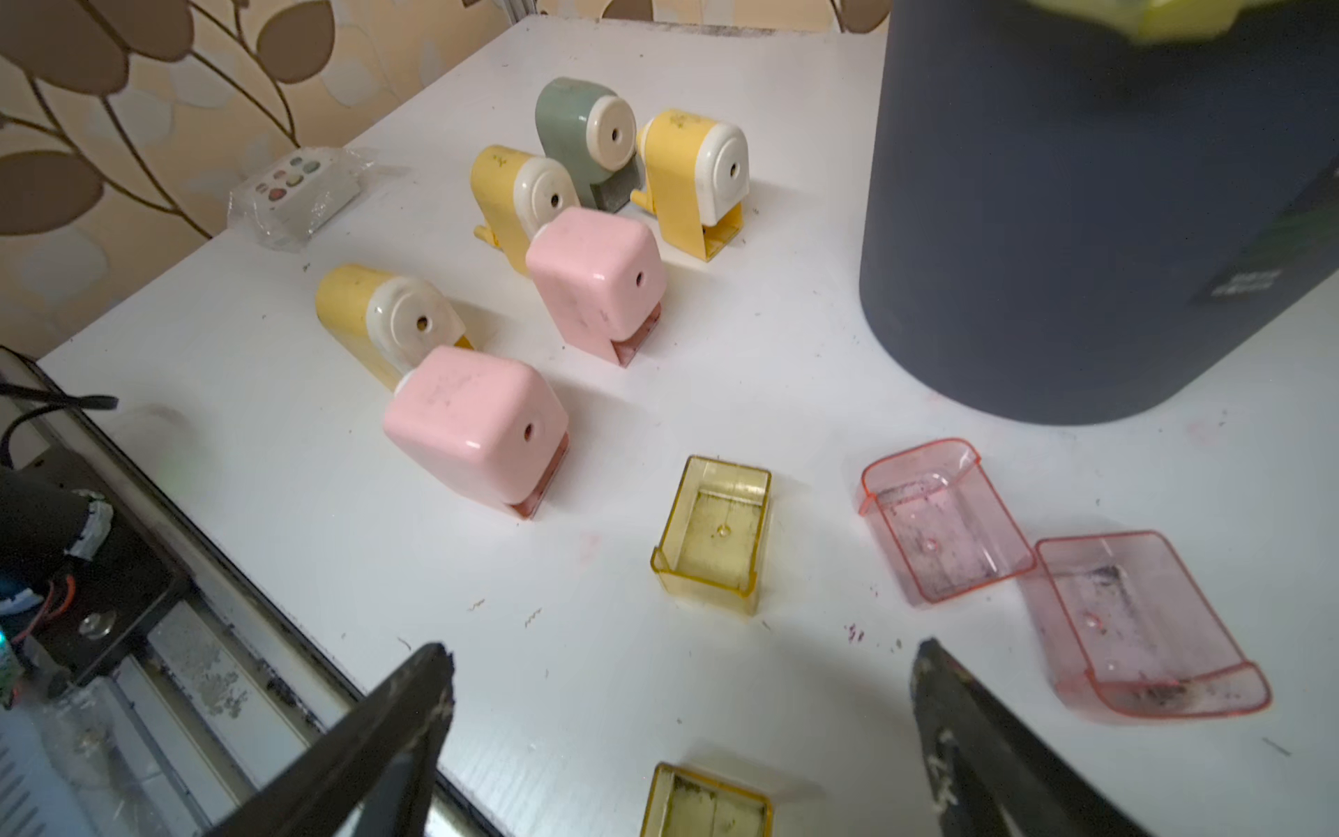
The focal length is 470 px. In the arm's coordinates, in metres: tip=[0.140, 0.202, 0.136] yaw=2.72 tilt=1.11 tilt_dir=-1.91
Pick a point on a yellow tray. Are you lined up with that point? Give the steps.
Yellow tray: pixel (705, 804)
Spot straight below the gripper: (734, 733)
Gap right in the picture ≈ -0.013 m
Gap up in the picture ≈ -0.023 m
Picture right, in the arm's axes = (cos(yaw), sin(yaw)) = (cos(2.72), sin(2.72)) = (-0.912, 0.409)
Picture up, in the arm's axes = (-sin(yaw), cos(yaw)) = (-0.409, -0.912)
Move = gap right × picture right + gap up × picture up = -0.013 × (-0.912, 0.409) + (-0.023) × (-0.409, -0.912) = (0.021, 0.016) m
Goal = tip + move = (0.140, 0.202) + (0.021, 0.016) = (0.161, 0.218) m
Distance to move = √(0.021² + 0.016²) = 0.026 m
Lined up (within 0.02 m)? 0.026 ≥ 0.02, so no
